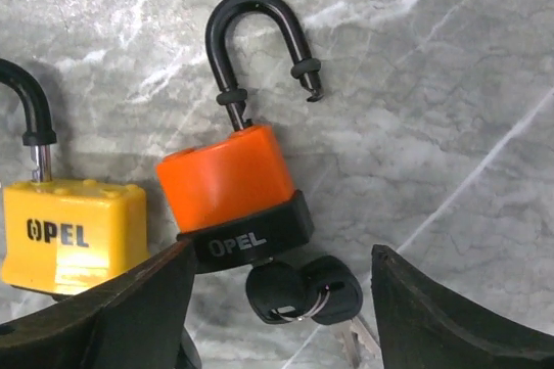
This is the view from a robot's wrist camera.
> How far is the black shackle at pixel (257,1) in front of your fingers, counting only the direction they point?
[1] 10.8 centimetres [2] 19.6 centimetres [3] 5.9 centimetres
3
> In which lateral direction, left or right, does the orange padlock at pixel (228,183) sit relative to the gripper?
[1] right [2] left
2
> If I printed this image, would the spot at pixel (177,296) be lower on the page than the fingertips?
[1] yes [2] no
1
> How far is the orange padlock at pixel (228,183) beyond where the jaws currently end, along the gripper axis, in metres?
0.017 metres
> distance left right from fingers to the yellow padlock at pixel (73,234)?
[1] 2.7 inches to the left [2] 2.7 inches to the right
1
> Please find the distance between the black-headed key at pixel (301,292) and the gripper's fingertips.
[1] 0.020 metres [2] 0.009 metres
1
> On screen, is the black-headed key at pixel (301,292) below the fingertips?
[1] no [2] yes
2
